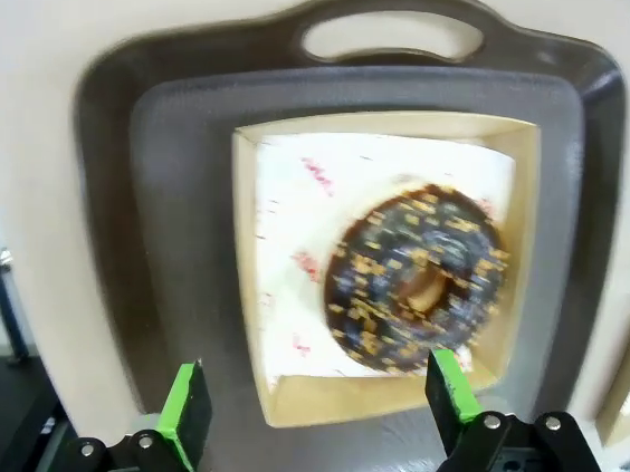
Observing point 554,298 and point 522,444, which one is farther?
point 554,298

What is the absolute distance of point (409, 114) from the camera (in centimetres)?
17.2

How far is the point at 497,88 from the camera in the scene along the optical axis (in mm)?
189

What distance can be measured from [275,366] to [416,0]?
18.7 centimetres

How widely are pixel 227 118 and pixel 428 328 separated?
0.439ft

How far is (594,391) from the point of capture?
0.290 meters

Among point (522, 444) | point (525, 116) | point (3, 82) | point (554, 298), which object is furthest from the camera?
point (554, 298)

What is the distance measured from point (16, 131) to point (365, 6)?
0.180 m

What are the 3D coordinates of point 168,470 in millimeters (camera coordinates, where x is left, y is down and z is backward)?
(34, 53, -76)

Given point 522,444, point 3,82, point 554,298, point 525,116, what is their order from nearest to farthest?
point 522,444 < point 3,82 < point 525,116 < point 554,298

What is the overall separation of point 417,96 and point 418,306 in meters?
0.101

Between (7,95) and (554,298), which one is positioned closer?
(7,95)

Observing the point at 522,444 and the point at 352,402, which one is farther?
the point at 352,402

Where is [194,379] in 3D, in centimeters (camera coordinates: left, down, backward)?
(3.8, 4.6, -12.0)

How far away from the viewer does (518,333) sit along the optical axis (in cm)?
24.1

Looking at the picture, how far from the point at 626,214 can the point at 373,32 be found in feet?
0.731

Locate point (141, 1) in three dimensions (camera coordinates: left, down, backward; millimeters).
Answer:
(82, -110, -156)

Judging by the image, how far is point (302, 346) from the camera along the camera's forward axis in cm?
20.5

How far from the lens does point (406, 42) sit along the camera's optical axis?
0.176 metres

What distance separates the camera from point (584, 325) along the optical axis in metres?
0.228

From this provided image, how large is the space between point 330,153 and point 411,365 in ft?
0.352

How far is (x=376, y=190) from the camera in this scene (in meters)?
0.182

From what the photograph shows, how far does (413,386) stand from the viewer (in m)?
0.208
